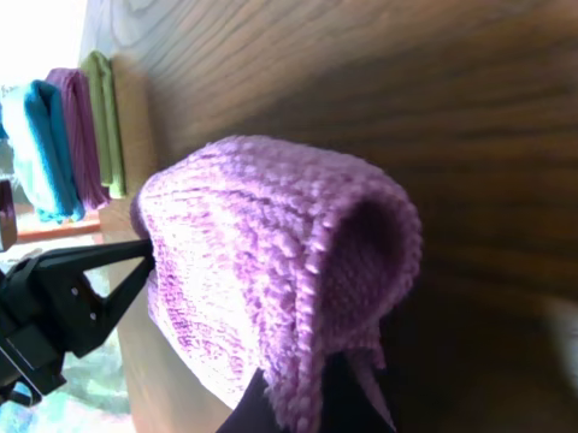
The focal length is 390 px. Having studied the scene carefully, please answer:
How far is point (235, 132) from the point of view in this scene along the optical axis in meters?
0.160

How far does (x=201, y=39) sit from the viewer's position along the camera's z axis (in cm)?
17.7

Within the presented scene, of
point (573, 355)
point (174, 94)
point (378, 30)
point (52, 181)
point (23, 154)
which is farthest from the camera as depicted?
point (23, 154)

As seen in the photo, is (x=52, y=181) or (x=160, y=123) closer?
(x=160, y=123)

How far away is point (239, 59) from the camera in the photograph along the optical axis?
147 millimetres

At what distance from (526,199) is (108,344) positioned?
1.271 m

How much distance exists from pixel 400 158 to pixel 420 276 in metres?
0.026

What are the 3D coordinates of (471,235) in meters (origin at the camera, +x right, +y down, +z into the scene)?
(0.034, 0.004, 0.072)

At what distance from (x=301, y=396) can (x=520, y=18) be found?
69mm

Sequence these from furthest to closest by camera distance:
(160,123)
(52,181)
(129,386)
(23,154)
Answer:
(129,386)
(23,154)
(52,181)
(160,123)

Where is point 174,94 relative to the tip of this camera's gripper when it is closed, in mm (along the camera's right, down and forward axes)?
(-69, -105, 133)

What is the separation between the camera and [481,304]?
73 mm

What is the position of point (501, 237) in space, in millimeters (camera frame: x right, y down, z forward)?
(37, 4, 67)

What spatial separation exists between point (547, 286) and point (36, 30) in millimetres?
1089

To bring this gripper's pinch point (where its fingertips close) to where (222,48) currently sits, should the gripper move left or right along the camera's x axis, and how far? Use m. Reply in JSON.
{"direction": "left", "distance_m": 0.029}

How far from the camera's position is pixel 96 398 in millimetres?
1139

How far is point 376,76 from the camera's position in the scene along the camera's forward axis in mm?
88

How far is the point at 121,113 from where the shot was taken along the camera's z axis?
0.400 m

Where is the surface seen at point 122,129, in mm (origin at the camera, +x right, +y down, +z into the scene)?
(-172, -90, 406)

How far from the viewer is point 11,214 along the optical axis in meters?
0.246

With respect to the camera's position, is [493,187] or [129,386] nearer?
[493,187]

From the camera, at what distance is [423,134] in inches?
3.10

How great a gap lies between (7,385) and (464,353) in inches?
11.32

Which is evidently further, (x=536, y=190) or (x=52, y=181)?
(x=52, y=181)

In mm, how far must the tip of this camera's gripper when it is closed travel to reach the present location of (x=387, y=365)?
24

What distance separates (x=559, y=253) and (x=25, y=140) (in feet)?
1.589

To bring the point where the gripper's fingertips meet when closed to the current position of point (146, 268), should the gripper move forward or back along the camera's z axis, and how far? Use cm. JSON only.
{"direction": "forward", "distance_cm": 18.4}
